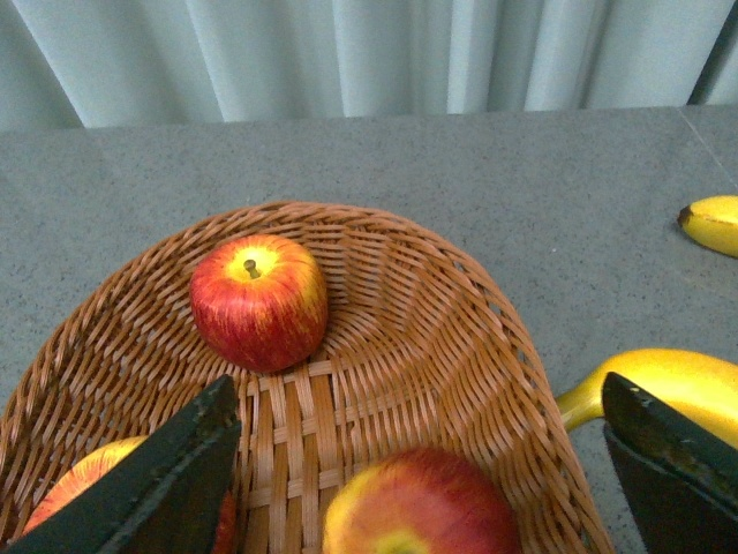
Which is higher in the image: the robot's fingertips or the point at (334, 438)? The robot's fingertips
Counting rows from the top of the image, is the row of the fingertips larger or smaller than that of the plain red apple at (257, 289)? Larger
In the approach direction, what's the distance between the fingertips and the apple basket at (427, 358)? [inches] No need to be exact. 5 inches
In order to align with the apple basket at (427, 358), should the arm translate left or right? Right
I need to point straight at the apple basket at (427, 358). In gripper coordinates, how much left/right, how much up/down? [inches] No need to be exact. Right by 1 inch / down by 4 inches
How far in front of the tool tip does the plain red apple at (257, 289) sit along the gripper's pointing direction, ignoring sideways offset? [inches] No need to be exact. 4 inches
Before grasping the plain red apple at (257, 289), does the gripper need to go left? Yes
